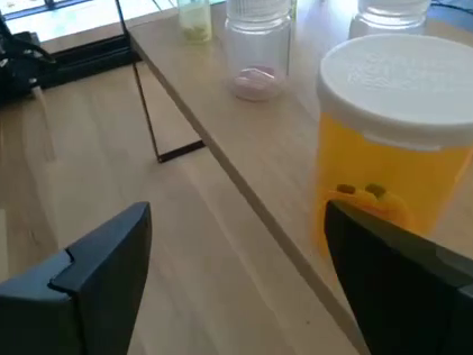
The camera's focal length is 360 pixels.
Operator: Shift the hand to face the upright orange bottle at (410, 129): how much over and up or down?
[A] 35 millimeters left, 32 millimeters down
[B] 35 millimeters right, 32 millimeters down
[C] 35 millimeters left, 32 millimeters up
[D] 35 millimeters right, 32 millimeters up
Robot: D
